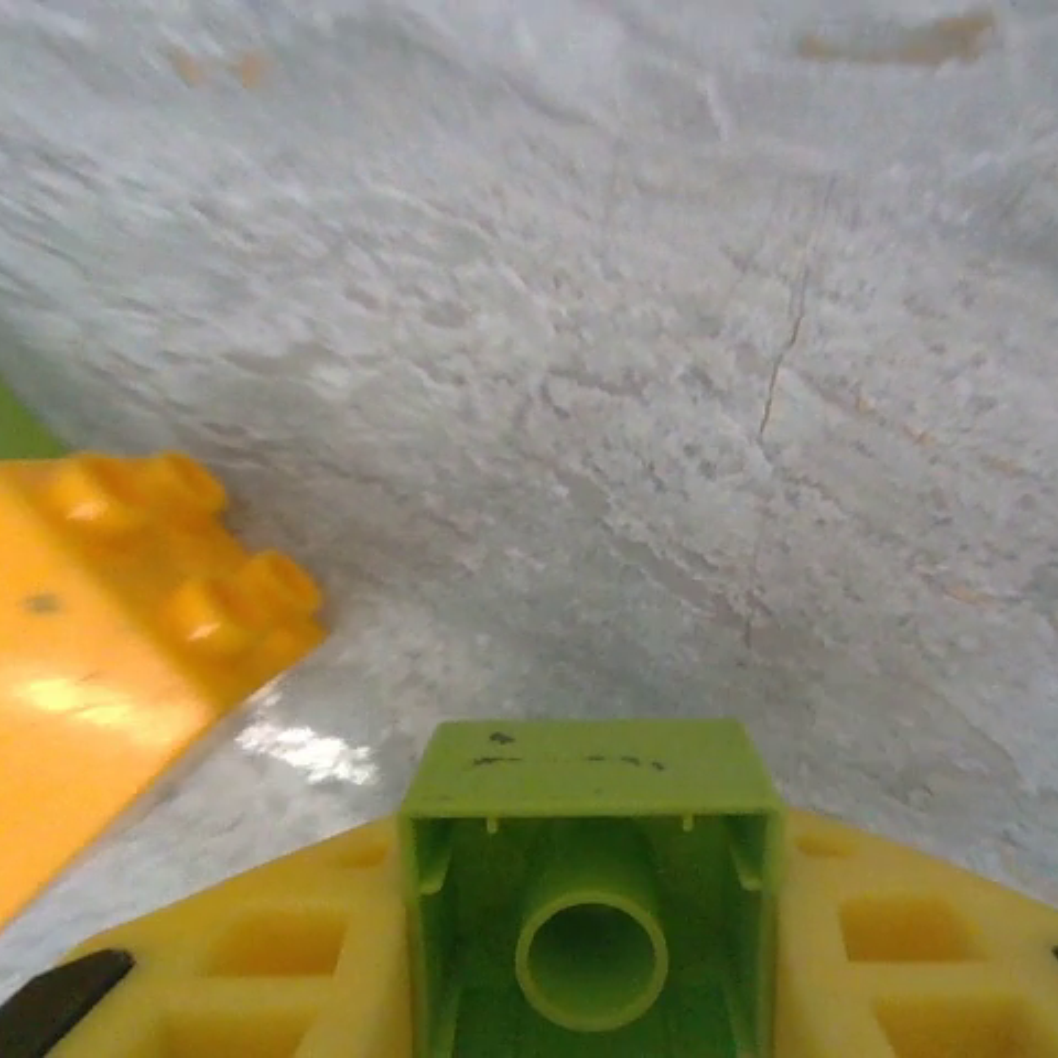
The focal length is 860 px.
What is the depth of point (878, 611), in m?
0.107
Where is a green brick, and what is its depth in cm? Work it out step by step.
Pixel: (594, 860)
Edge pixels: (408, 889), (774, 889)
Size in the image = 774 − 408 = 366 px
Actual size ≈ 3.1 cm
Distance = focal length × actual size ÷ size in the image = 860 × 3.1 ÷ 366 = 7.3 cm
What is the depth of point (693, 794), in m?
0.073
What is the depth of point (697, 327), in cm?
10.4
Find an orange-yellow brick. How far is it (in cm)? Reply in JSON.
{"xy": [71, 611], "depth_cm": 7.7}
